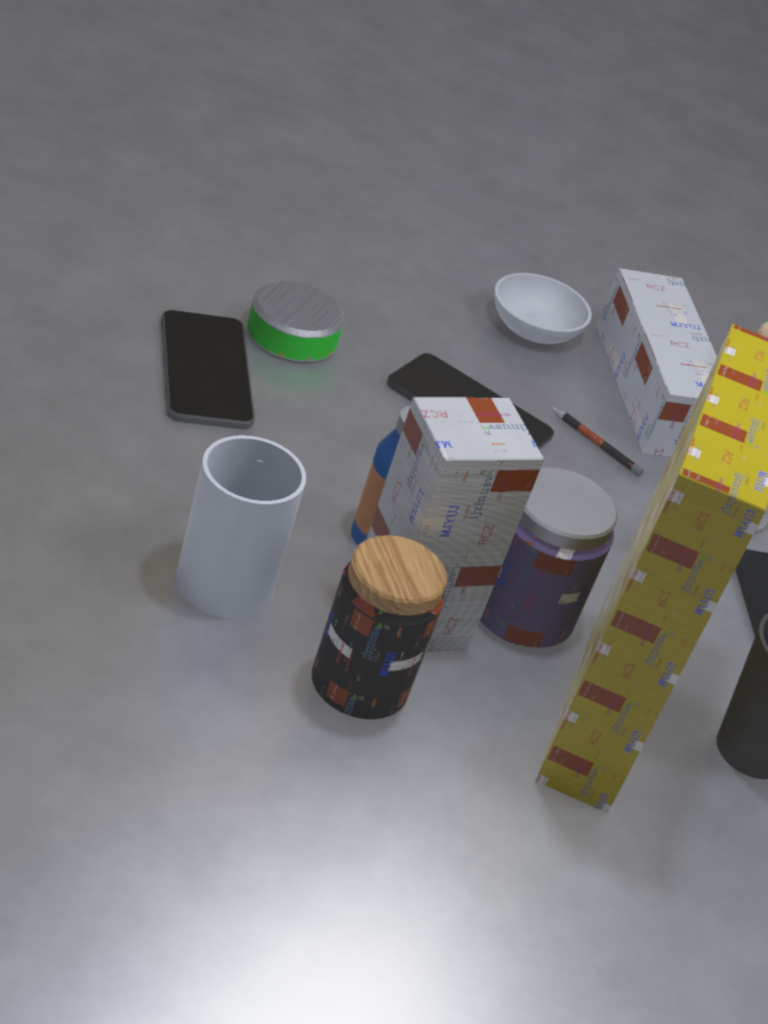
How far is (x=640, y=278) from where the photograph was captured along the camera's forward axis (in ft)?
5.355

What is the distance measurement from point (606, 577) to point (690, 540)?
352mm

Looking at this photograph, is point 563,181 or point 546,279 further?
point 563,181

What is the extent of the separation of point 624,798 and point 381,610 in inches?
9.21

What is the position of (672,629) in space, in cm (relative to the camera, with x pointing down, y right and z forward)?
(7.5, 18.5, 107.3)

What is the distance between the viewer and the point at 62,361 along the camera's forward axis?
1417mm

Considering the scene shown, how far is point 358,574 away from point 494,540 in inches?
4.81

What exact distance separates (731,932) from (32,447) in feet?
2.109

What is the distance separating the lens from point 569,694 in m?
1.224

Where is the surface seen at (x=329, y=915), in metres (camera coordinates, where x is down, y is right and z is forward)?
(0.255, -0.034, 1.055)

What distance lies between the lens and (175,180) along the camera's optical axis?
1.690 meters

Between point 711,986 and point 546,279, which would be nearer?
point 711,986

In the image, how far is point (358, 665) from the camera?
1.151 m

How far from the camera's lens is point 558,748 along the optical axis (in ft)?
3.811

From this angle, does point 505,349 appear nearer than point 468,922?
No

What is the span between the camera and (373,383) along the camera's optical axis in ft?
4.947

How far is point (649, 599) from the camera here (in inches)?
41.96
